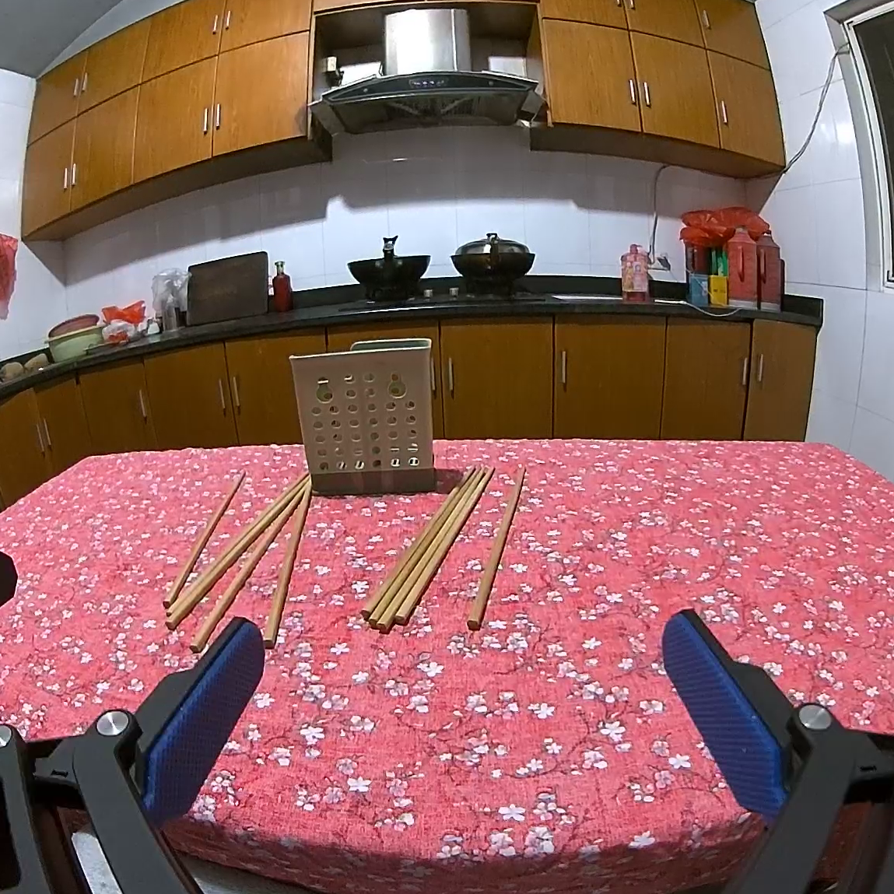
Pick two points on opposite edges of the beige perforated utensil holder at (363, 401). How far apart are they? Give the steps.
Actual span ≈ 12.8 cm
Edges: (299, 420), (431, 414)
Span in pixels = √((431 − 299)² + (420 − 414)²) = 132 px
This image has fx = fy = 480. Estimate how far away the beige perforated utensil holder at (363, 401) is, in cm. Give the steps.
Distance from the camera = focal length × actual span / span in pixels = 480 × 12.8 / 132 = 46.5 cm
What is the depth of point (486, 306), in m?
1.480
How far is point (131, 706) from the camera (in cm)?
20.4
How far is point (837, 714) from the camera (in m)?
0.180
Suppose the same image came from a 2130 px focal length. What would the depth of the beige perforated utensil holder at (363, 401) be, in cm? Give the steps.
Distance from the camera = focal length × actual span / span in pixels = 2130 × 12.8 / 132 = 206.5 cm
